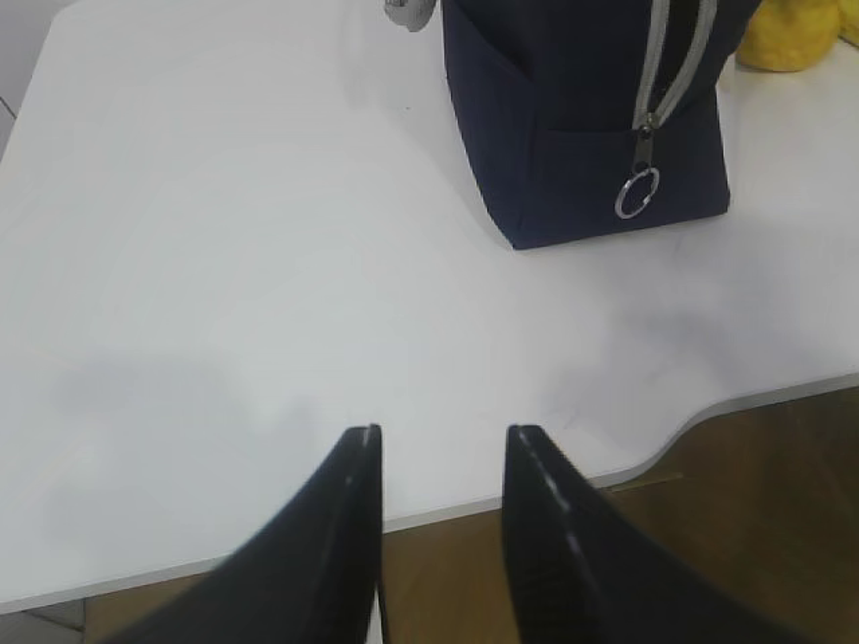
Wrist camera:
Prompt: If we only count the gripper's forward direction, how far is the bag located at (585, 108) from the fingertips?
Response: 25.7 centimeters

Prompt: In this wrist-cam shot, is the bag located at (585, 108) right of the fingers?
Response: yes

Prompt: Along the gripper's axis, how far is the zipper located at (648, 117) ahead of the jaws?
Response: 25.6 centimeters

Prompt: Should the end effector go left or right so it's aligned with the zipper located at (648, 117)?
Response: right

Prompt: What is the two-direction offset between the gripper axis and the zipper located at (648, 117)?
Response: right: 10.9 centimeters and up: 4.1 centimeters

